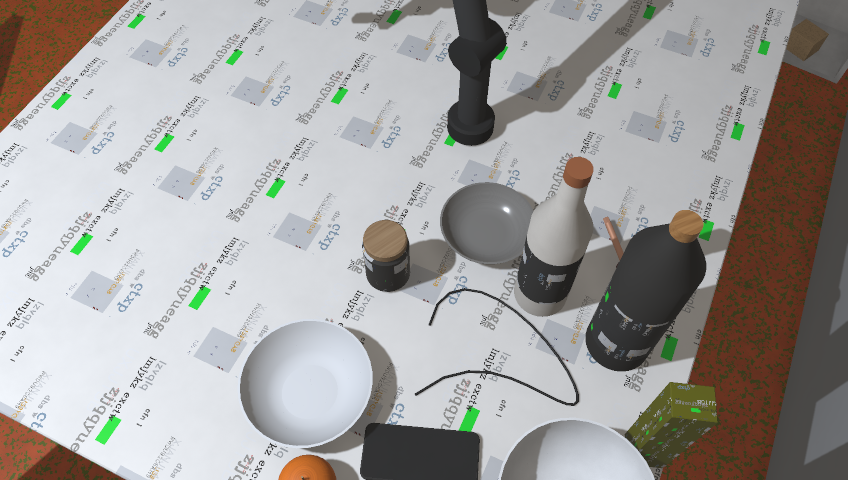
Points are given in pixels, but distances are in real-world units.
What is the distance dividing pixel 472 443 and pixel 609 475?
17.2 cm

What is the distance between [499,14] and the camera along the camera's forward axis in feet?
4.353

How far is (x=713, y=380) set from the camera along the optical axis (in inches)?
64.62

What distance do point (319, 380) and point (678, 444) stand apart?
0.454m

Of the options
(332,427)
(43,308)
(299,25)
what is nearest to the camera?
(332,427)

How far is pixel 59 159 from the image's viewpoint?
115.8 centimetres

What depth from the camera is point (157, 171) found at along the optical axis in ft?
3.762

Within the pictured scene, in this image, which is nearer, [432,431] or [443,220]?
[432,431]

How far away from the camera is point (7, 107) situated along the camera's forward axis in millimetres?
2046

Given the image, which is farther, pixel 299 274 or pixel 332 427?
pixel 299 274

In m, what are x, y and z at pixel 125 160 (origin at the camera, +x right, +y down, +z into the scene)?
(-0.476, -0.127, 1.158)

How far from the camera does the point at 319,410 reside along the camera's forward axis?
0.948m

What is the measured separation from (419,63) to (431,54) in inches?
1.18

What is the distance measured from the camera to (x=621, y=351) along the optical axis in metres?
0.924

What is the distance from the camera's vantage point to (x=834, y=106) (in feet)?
6.732

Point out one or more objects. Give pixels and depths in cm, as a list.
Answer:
- bowl (305, 383): 96.6 cm
- jar (386, 255): 95.2 cm

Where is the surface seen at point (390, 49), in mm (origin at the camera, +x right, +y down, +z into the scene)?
(-59, -337, 1282)

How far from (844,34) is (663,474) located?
149.0 cm
